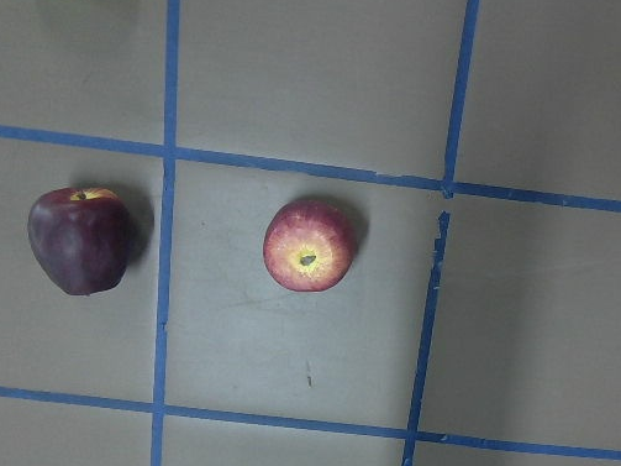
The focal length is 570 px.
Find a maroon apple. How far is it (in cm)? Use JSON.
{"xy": [78, 237], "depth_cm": 43.8}
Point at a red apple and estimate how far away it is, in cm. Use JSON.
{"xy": [311, 242], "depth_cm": 44.2}
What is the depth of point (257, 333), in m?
0.526
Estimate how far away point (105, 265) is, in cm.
45.4
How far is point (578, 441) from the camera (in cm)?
55.6
